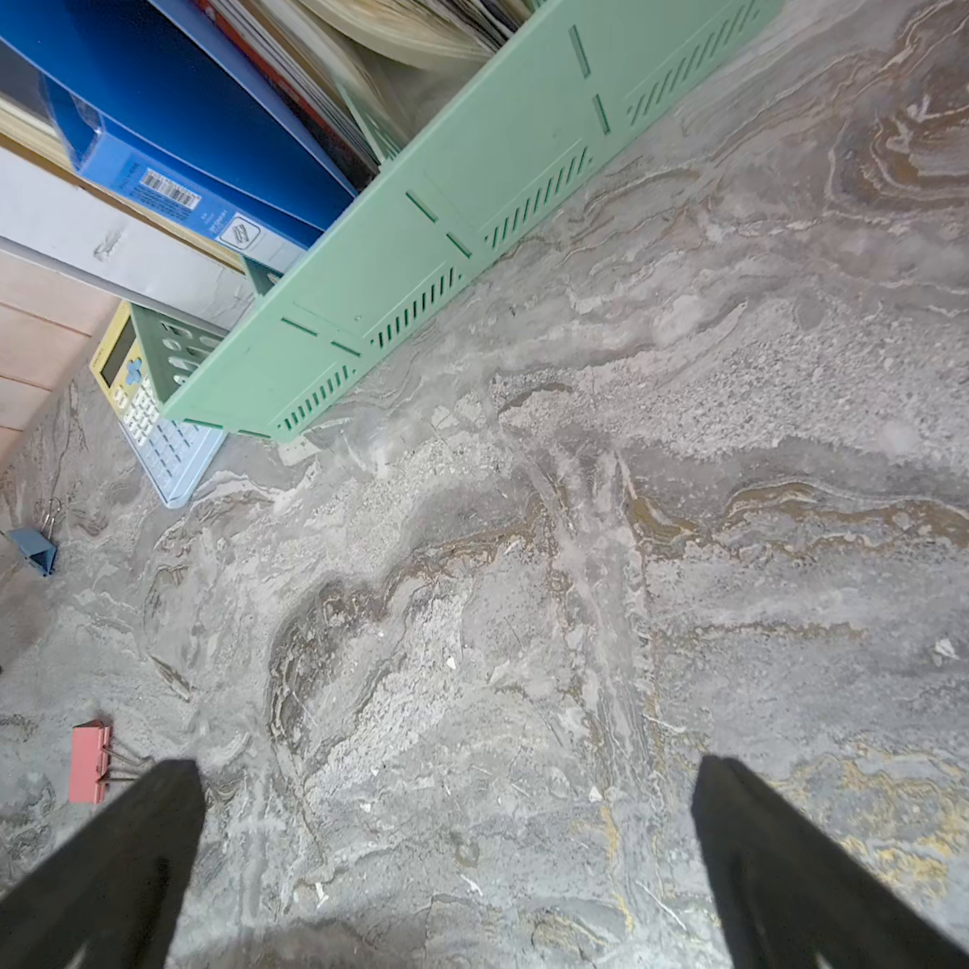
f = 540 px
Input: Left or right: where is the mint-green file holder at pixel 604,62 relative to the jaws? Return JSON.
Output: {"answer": "right"}
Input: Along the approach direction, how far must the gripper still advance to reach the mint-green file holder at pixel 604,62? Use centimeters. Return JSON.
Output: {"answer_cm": 19.6}
